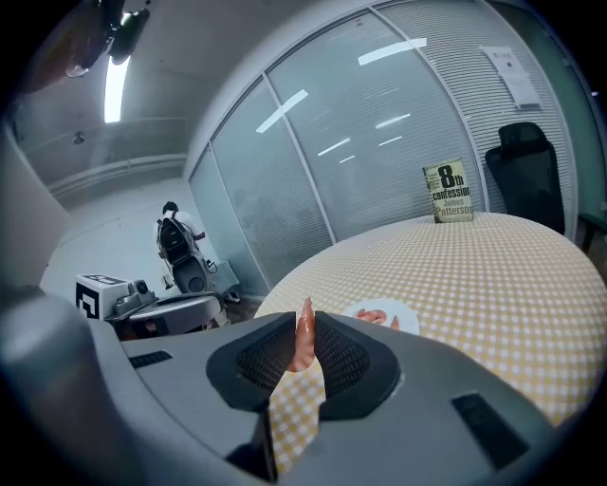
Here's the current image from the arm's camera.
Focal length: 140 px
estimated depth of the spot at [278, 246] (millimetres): 1429
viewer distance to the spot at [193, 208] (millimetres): 2112
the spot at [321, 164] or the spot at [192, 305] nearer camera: spot at [192, 305]
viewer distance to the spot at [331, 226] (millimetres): 1081
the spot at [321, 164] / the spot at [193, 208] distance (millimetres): 2377
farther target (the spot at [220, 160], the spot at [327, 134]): spot at [220, 160]
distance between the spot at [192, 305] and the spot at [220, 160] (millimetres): 1912
